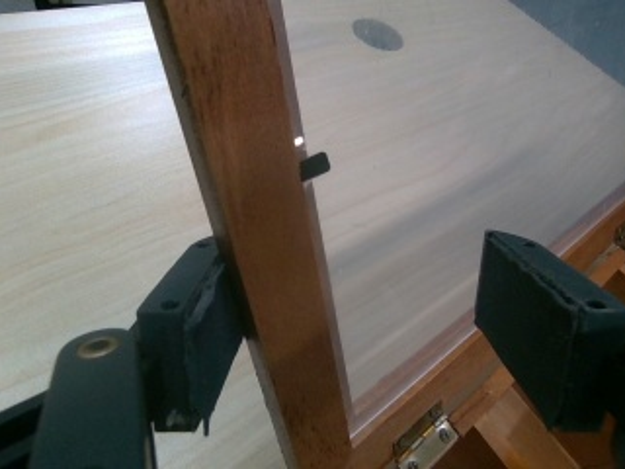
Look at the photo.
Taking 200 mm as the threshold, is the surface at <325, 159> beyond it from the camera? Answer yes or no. No.
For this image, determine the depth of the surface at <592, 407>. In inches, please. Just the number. 2.7
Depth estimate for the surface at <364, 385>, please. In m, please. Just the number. 0.110
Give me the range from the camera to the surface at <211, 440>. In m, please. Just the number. 0.168
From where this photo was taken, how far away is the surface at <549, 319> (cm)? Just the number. 7.1
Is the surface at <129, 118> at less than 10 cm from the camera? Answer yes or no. No.
